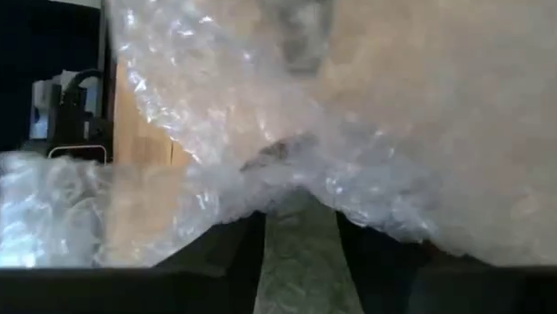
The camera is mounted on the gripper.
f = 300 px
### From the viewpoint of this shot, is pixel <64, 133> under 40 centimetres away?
Yep.

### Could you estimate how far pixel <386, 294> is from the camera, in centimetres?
From where the picture was taken, pixel <386, 294> is about 7.0 centimetres away.

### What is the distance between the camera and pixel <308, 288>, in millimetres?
From the lens, pixel <308, 288> is about 98 millimetres away.

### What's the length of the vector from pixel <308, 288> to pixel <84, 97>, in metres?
The vector from pixel <308, 288> to pixel <84, 97> has a length of 0.216 metres.

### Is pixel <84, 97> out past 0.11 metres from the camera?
Yep.

